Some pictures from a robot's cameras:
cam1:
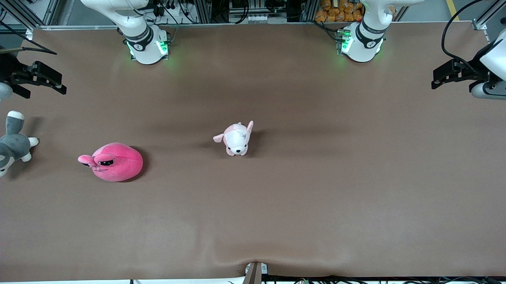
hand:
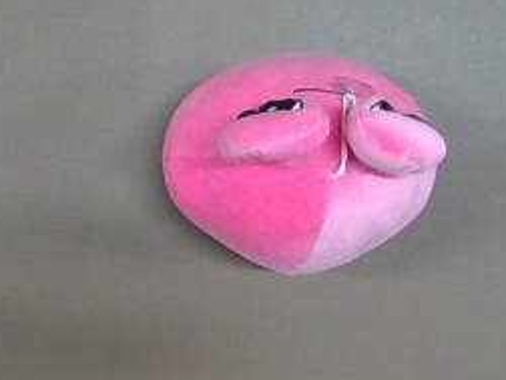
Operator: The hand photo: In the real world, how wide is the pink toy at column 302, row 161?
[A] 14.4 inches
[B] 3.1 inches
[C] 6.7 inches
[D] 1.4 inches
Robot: [C]
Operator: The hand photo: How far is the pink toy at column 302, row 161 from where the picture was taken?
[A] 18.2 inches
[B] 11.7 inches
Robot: [A]
